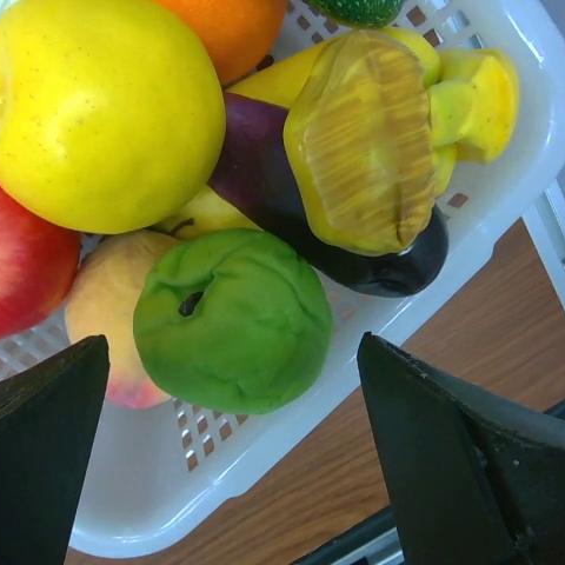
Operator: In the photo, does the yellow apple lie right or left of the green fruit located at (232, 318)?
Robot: left
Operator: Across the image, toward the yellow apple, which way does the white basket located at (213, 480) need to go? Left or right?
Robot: left
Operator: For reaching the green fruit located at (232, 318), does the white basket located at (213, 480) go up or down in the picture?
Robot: up
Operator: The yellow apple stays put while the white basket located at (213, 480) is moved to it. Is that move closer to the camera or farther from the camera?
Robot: closer
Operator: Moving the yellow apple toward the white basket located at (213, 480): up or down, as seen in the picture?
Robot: down
